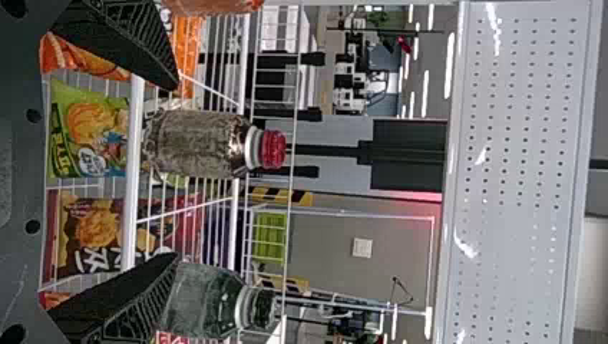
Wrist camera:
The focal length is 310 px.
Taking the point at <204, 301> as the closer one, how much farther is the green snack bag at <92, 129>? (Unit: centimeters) 17.3 cm
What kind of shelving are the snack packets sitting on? A white wire rack
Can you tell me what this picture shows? It is a sideways view of a white wire rack holding bottles and colorful snack packets, with black gripper fingers at the edge and an indoor room behind.
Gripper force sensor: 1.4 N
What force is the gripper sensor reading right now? 1.4 N
